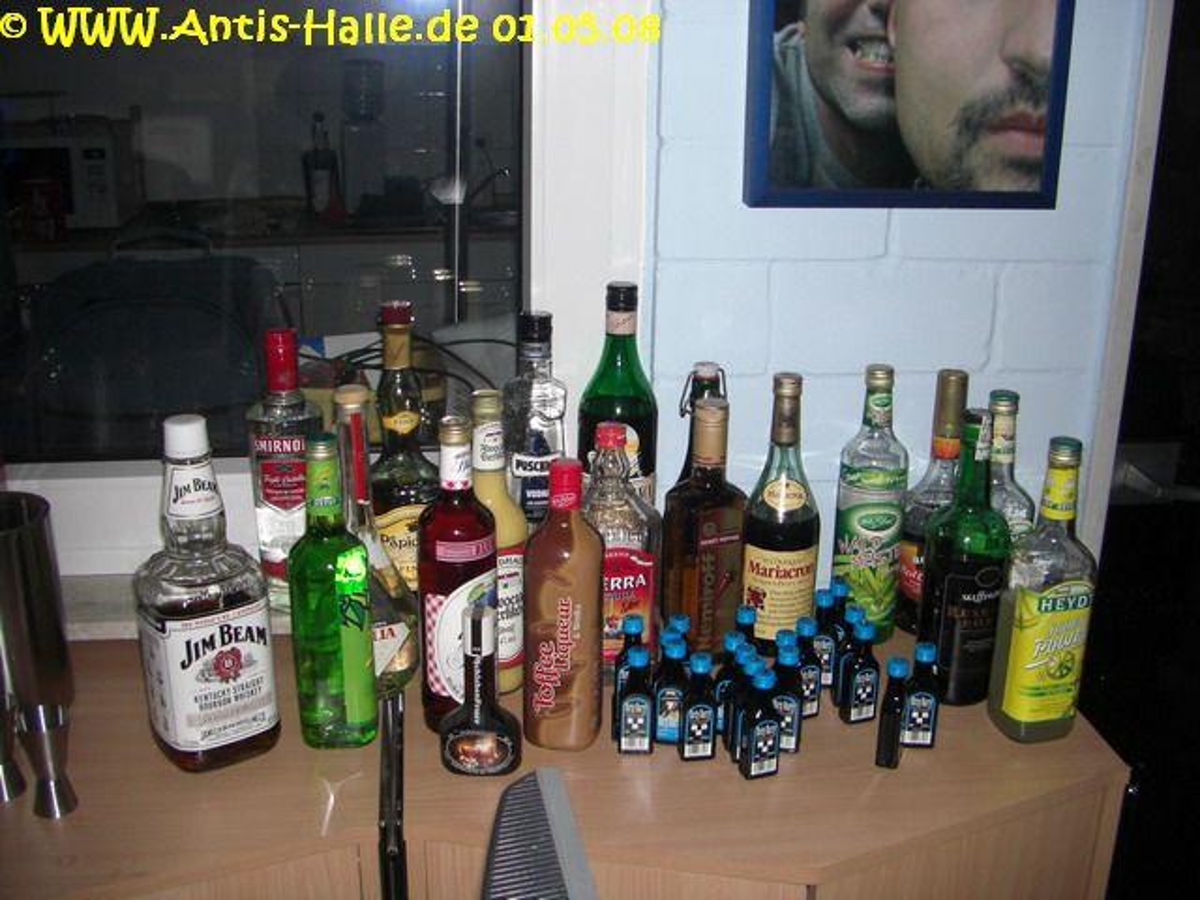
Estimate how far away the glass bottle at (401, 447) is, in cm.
142.8
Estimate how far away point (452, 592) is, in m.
1.206
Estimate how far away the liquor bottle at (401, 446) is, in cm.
142.8
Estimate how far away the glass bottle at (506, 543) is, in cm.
131.2
